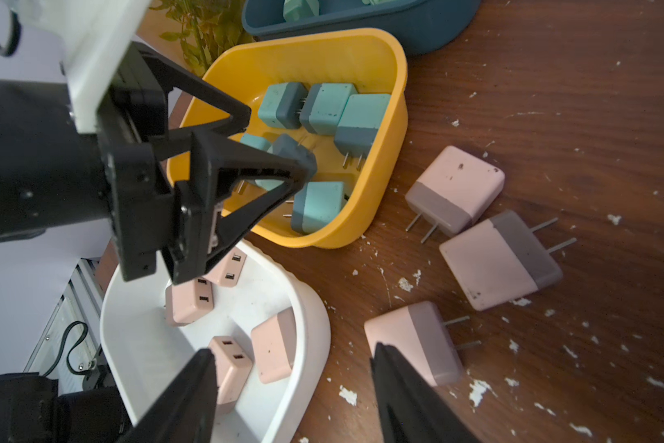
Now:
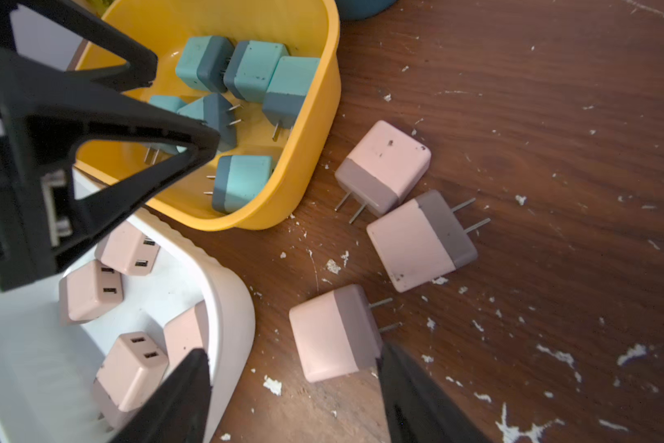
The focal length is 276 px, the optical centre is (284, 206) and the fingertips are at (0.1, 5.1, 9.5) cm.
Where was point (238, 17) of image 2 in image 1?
[311, 66]
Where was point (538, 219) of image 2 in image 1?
[637, 240]
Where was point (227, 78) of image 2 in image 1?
[303, 116]
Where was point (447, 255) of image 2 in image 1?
[528, 275]
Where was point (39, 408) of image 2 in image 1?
[152, 392]
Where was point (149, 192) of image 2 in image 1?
[258, 216]
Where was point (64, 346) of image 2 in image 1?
[167, 345]
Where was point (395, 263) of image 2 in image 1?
[471, 281]
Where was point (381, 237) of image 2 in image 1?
[454, 257]
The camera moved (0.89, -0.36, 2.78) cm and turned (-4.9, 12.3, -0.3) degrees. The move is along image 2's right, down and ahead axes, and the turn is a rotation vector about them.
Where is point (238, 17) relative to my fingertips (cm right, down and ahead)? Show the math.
Match in image 1: (311, 66)
Lens distortion: small, but non-square pixels can throw off triangulation
Depth by eye ≈ 23.0 cm
Right of the camera ≈ -3.9 cm
Down from the camera ≈ -14.8 cm
Offset = (right, down, depth) − fingertips = (-3.9, -14.8, 23.0) − (0.1, 5.1, 9.5) = (-4.0, -19.9, 13.5) cm
Is that point where the fingertips would close? no
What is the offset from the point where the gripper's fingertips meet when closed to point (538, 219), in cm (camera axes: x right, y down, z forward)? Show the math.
Match in image 1: (637, 240)
Lens distortion: small, but non-square pixels can throw off triangulation
Depth by eye ≈ 16.1 cm
Right of the camera = (x − centre x) × depth / focal length = (538 − 284) × 16.1 / 276 = 14.8 cm
Down from the camera = (y − centre y) × depth / focal length = (219 − 206) × 16.1 / 276 = 0.8 cm
Offset = (right, down, depth) − fingertips = (14.8, 0.8, 16.1) − (0.1, 5.1, 9.5) = (14.7, -4.3, 6.6) cm
Is that point where the fingertips would close? no
